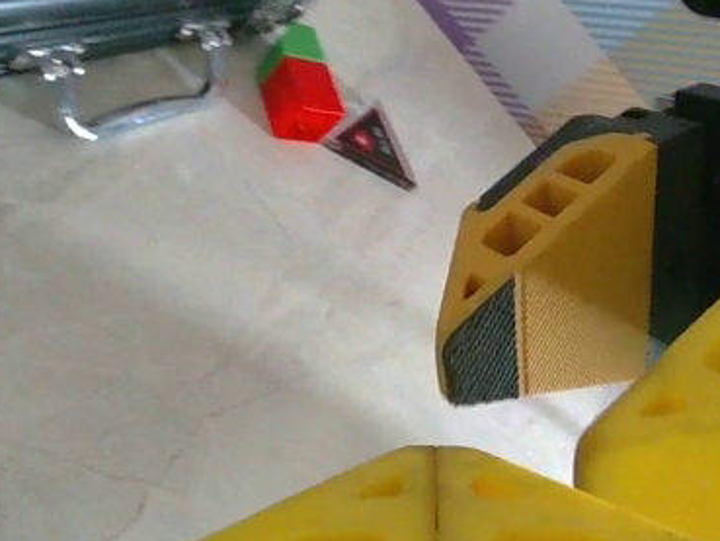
From the viewpoint of this shot, is the small red-and-green block located at (299, 86) under 60 centimetres away? Format: JSON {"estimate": true}
The point at (79, 209): less than 50 centimetres from camera? Format: JSON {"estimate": true}
Is the point at (482, 137) or the point at (611, 301) the nearer one? Format: JSON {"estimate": "point at (611, 301)"}
Which one is farther, camera-wise: the point at (369, 65) or the point at (26, 471)? Format: JSON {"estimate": "point at (369, 65)"}
Not the pixel distance, the real one: how far is the point at (611, 301) from the small red-and-green block located at (299, 86)? Use cm. Format: JSON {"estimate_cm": 31.3}
